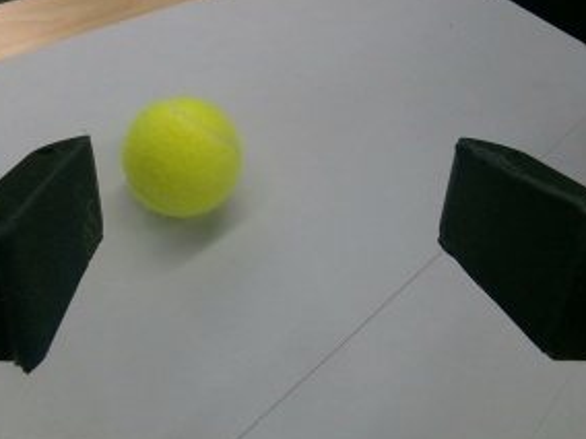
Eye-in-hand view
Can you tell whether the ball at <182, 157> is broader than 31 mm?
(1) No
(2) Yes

(2) Yes

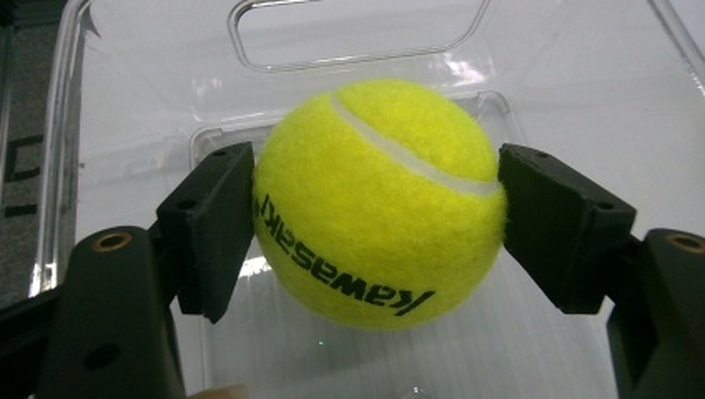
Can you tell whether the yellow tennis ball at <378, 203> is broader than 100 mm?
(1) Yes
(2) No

(2) No

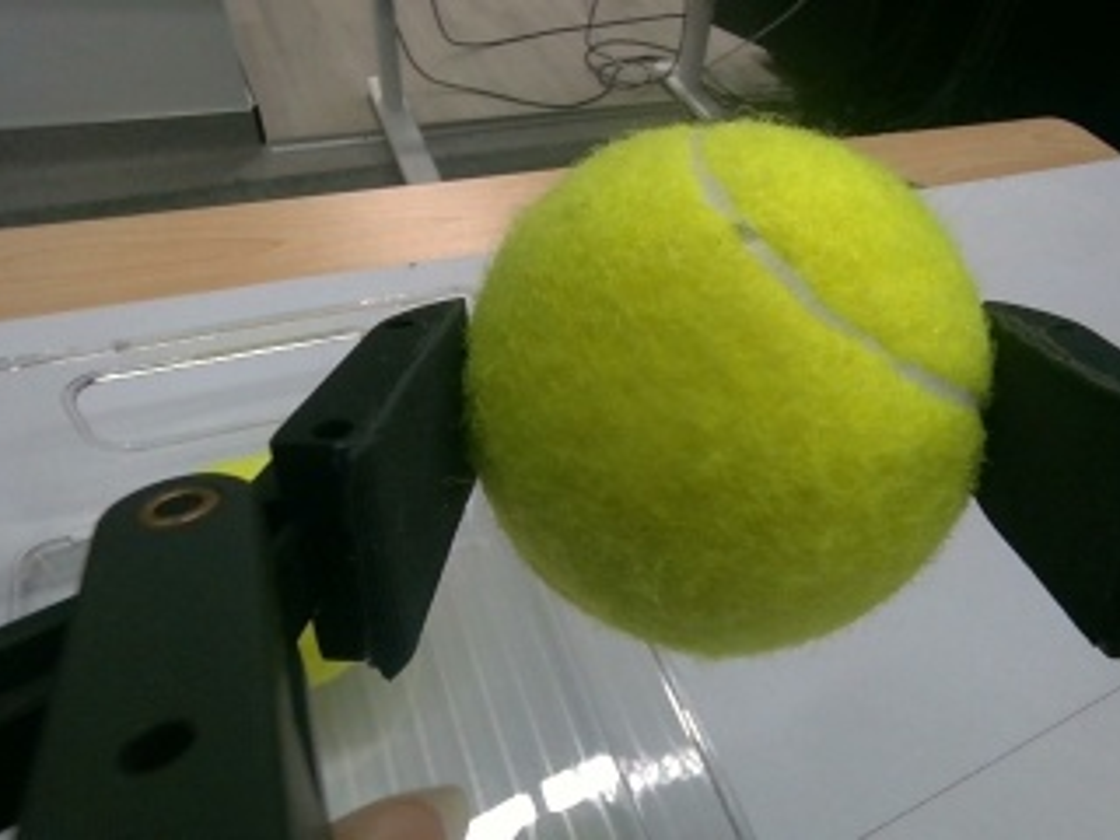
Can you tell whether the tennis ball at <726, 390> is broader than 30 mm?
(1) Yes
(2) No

(1) Yes

